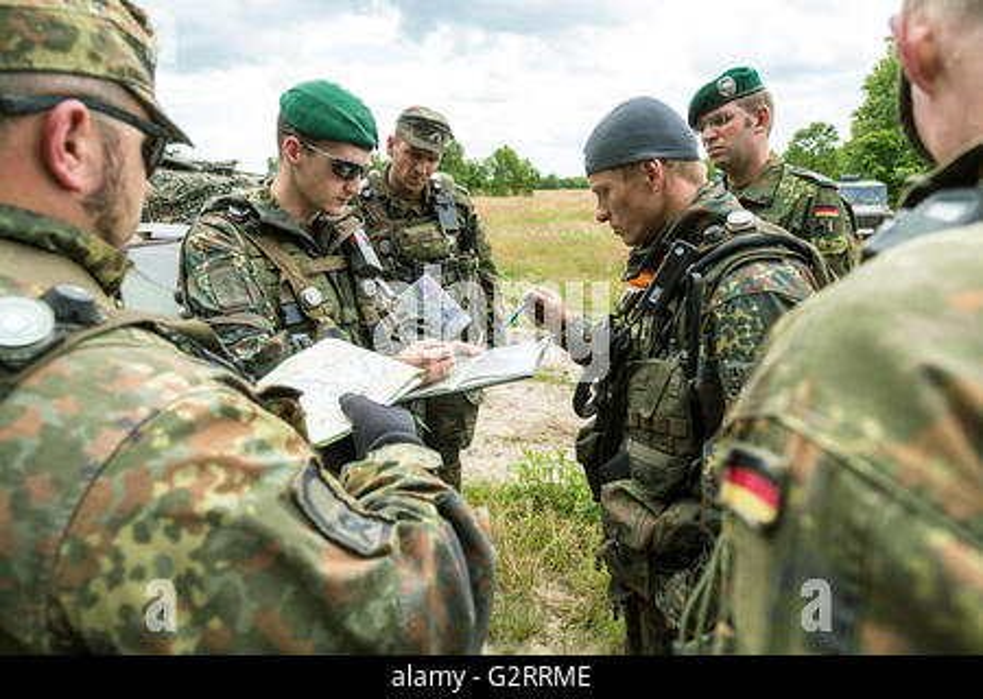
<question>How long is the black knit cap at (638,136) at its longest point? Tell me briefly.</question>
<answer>0.7 feet, roughly.</answer>
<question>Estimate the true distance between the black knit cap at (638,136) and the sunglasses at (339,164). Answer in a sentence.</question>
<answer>I'd say 2.1 feet.</answer>
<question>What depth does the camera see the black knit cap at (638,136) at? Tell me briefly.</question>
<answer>Looks like 5.1 feet.</answer>
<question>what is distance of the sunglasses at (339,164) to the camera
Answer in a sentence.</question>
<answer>Its depth is about 5.4 feet.</answer>
